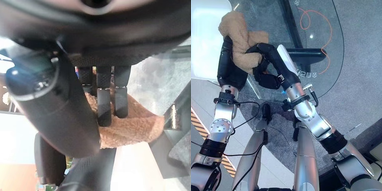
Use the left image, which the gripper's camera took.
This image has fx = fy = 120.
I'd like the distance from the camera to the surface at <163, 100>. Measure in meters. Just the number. 0.715
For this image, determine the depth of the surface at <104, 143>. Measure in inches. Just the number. 4.5
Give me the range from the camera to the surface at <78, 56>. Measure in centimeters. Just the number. 6.6
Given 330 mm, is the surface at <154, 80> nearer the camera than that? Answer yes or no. No.
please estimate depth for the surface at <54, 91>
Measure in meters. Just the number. 0.050
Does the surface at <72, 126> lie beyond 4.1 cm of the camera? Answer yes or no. Yes.
